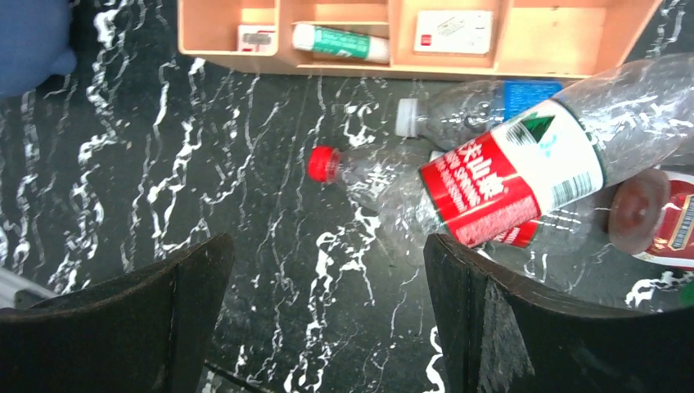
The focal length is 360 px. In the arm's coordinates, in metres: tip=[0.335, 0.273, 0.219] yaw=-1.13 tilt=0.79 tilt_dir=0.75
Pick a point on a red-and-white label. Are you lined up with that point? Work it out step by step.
Red-and-white label: at (671, 250)
Spot straight below the gripper: (396, 190)
Error right in the image ~ 0.196 m
Error up in the image ~ -0.030 m
Image right, in the arm's axes = (cos(yaw), sin(yaw)) = (cos(-1.13), sin(-1.13)) = (0.427, -0.904)
Image up, in the arm's axes = (-sin(yaw), cos(yaw)) = (0.904, 0.427)
Move = error right * image right + error up * image up = 0.196 * (0.427, -0.904) + (-0.030) * (0.904, 0.427) = (0.057, -0.190) m
New position = tip + move = (0.335, 0.273) + (0.057, -0.190) = (0.392, 0.083) m
Length of the move = sqrt(0.057**2 + (-0.190)**2) = 0.198 m
Lined up (within 0.02 m)? 0.198 >= 0.02, so no
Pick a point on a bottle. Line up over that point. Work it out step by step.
Bottle: at (596, 134)
Spot straight below the gripper: (396, 190)
Error right in the image ~ 0.127 m
Error up in the image ~ 0.046 m
Image right, in the arm's axes = (cos(yaw), sin(yaw)) = (cos(-1.13), sin(-1.13)) = (0.427, -0.904)
Image up, in the arm's axes = (-sin(yaw), cos(yaw)) = (0.904, 0.427)
Move = error right * image right + error up * image up = 0.127 * (0.427, -0.904) + 0.046 * (0.904, 0.427) = (0.096, -0.095) m
New position = tip + move = (0.335, 0.273) + (0.096, -0.095) = (0.431, 0.178) m
Length of the move = sqrt(0.096**2 + (-0.095)**2) = 0.135 m
Already lined up (within 0.02 m)? 0.135 >= 0.02, so no
